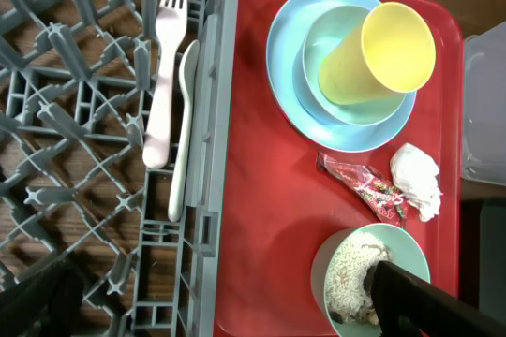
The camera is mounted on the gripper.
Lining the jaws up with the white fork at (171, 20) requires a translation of 4.7 centimetres left and 7.3 centimetres up.
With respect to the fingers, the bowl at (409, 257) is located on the right.
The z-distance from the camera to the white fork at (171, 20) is 25.5 centimetres.
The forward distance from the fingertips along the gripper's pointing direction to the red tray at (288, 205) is 19.7 centimetres.
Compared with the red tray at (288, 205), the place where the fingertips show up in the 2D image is lower.
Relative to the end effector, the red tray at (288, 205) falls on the right.
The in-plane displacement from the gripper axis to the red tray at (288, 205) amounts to 6.3 centimetres right and 10.1 centimetres down.
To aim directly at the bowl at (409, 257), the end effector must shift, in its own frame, down.
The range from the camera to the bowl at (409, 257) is 31.1 centimetres.
